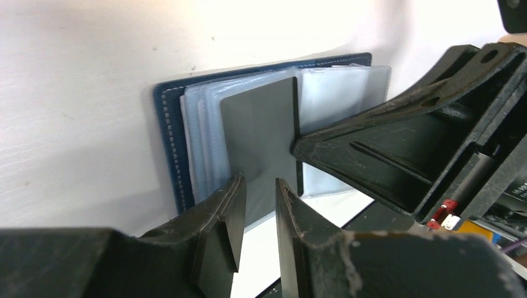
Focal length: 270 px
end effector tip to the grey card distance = 3.9cm
